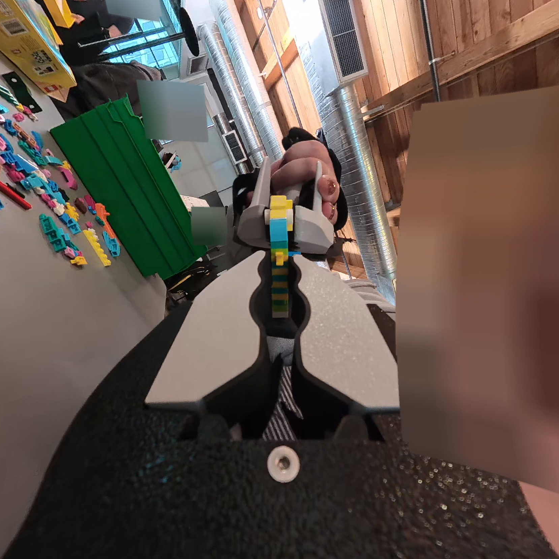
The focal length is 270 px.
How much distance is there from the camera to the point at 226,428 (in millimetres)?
58

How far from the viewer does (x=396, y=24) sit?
2.51 metres

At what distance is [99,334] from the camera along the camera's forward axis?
23.5cm

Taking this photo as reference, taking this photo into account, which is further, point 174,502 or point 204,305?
point 204,305

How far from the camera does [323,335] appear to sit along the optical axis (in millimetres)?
82

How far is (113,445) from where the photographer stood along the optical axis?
5.6cm

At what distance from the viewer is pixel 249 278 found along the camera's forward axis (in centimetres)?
10.6

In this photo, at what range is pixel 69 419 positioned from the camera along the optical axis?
152 millimetres

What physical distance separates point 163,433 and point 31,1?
784 millimetres

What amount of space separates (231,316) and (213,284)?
21 mm

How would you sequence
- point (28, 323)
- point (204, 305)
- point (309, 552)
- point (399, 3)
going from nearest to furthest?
point (309, 552)
point (204, 305)
point (28, 323)
point (399, 3)

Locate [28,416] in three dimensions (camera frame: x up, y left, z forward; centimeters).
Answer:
(-6.4, 11.8, 12.8)

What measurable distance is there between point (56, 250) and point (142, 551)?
0.881 feet

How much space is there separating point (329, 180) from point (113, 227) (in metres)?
0.43

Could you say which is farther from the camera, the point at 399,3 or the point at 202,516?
the point at 399,3

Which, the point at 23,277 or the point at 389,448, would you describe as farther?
the point at 23,277

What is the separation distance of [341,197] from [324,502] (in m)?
0.29

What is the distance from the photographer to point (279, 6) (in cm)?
371.3

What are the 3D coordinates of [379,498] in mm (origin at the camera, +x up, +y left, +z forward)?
(-37, -17, 46)

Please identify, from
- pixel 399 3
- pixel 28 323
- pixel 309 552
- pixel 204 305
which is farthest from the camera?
pixel 399 3

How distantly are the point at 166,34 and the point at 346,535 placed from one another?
6333 mm

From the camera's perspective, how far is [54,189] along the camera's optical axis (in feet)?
0.97

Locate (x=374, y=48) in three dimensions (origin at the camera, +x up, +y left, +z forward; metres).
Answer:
(2.424, -1.004, 2.814)
